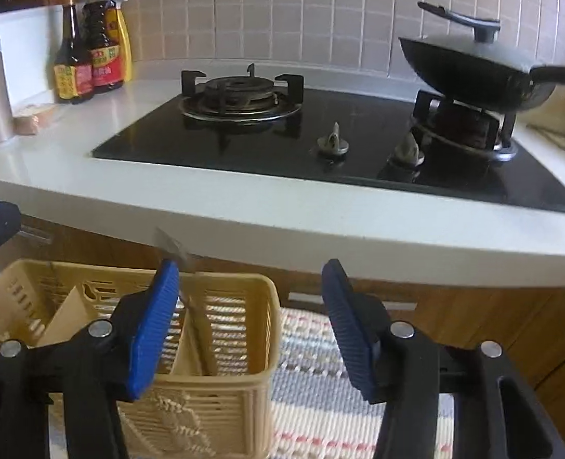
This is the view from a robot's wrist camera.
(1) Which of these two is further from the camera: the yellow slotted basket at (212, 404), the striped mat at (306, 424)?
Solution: The striped mat
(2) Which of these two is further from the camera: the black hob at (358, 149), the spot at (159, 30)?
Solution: The spot at (159, 30)
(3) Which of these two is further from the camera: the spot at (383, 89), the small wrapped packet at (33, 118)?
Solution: The spot at (383, 89)
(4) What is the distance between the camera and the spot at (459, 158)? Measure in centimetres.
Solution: 41.8 centimetres
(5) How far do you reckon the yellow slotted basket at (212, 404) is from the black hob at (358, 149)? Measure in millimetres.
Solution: 357 millimetres
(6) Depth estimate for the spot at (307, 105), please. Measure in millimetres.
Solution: 563 millimetres
